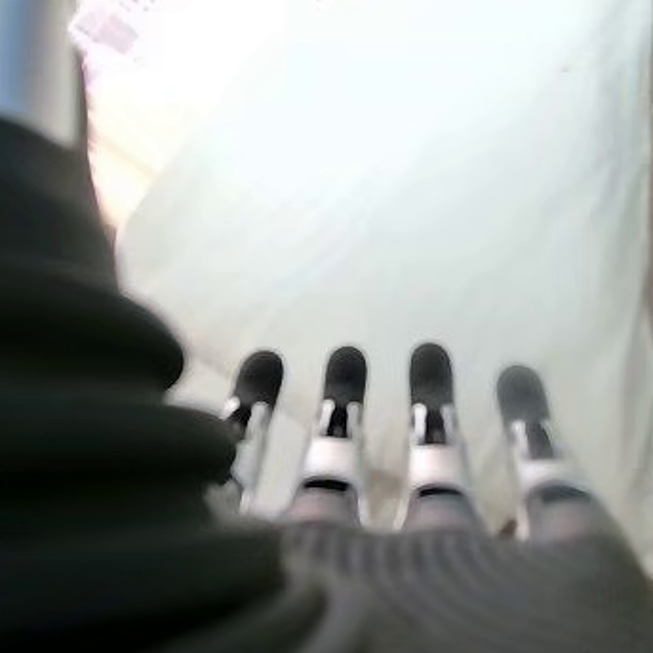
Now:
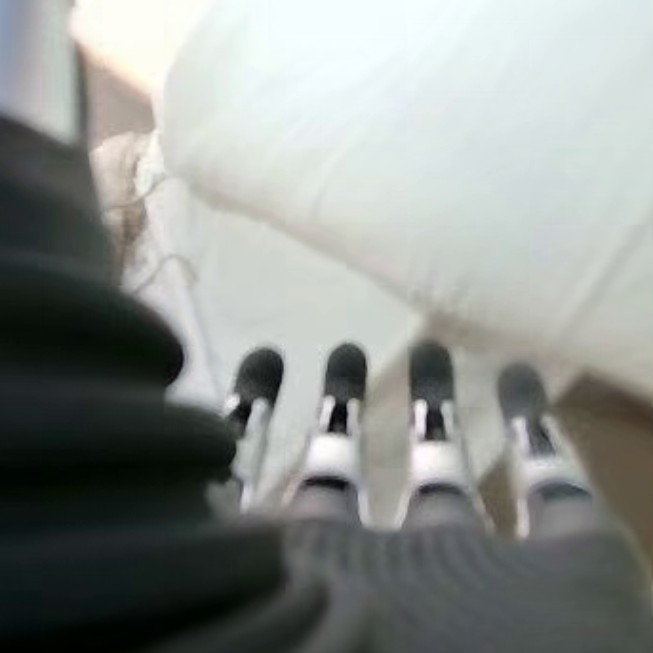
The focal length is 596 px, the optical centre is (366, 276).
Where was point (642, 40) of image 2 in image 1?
[524, 217]
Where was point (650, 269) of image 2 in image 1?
hidden
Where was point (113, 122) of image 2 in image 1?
hidden
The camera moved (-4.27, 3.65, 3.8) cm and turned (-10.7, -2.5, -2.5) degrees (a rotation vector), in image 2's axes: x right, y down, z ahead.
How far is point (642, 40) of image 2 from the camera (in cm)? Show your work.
Match in image 1: (524, 217)
Lens distortion: too large to triangulate
Depth by eye ≈ 46.3 cm
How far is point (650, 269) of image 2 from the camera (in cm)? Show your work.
Match in image 1: hidden, so can't triangulate
Depth by eye ≈ 43.4 cm
